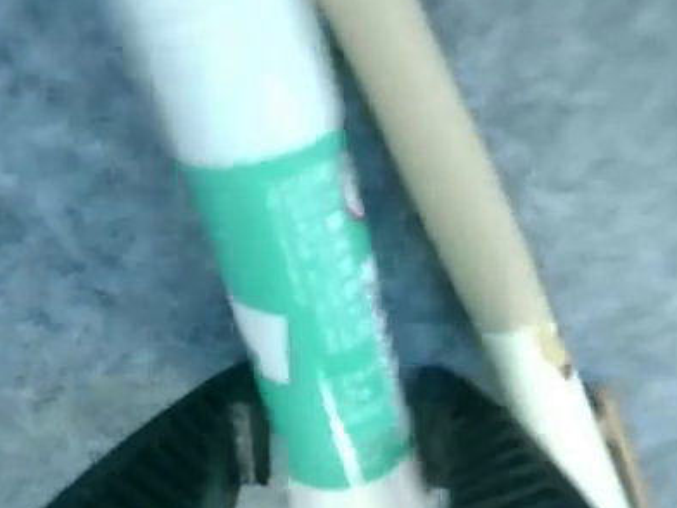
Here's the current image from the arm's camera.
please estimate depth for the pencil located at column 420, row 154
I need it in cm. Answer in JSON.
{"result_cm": 9.9}
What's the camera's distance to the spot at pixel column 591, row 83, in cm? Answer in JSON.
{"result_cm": 10.2}
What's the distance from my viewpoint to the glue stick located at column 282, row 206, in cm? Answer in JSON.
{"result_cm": 8.9}
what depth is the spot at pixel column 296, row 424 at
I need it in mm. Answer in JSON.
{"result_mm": 104}
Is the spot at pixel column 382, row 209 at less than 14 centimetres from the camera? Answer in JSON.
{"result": true}
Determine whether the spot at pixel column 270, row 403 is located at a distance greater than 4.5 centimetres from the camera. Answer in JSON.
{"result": true}
